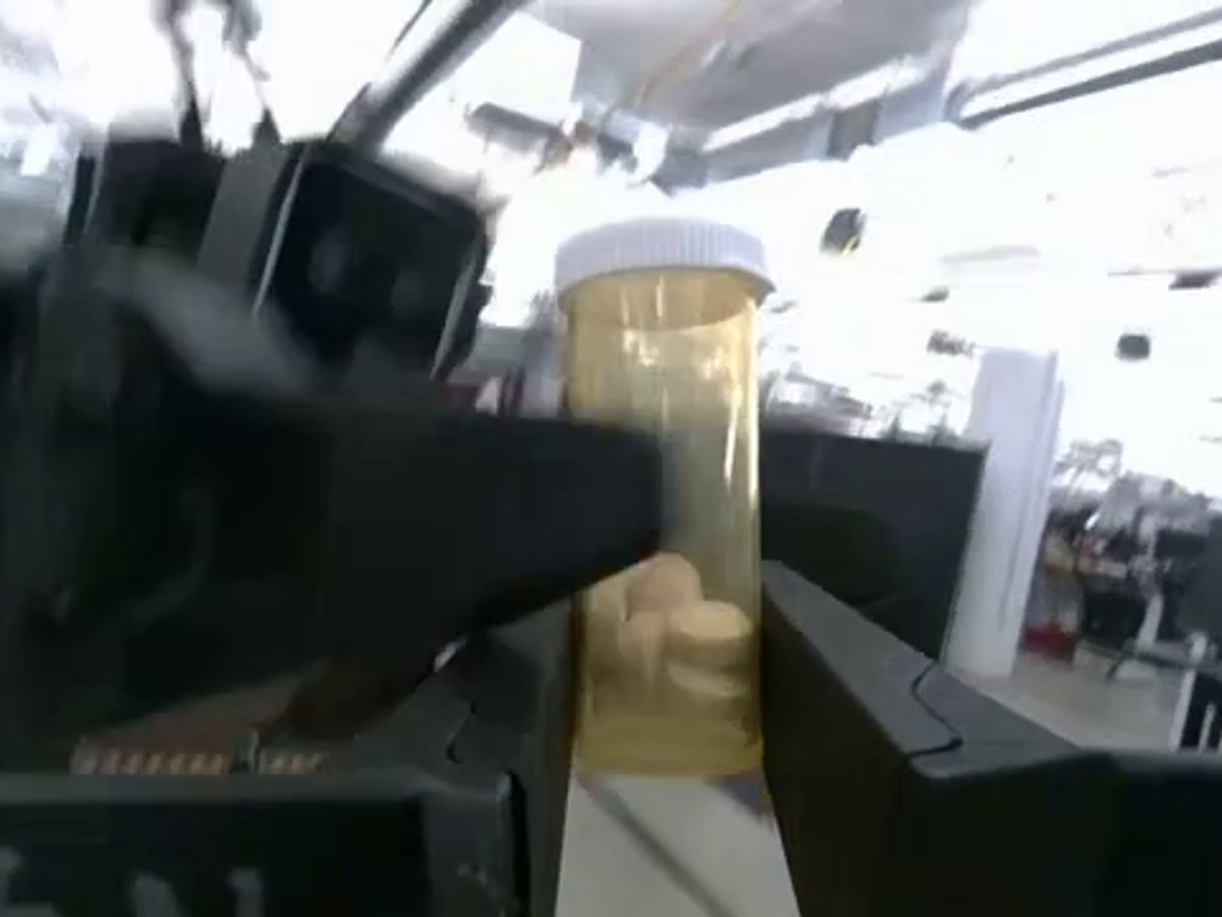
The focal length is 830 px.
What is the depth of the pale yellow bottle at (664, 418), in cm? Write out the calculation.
Real size ≈ 6.3 cm
Edge pixels: (664, 217), (664, 773)
Size in the image = 773 − 217 = 556 px
Distance = focal length × real size / size in the image = 830 × 6.3 / 556 = 9.4 cm
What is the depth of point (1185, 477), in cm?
390.3
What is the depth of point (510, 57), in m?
3.85
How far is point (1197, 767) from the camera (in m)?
0.04
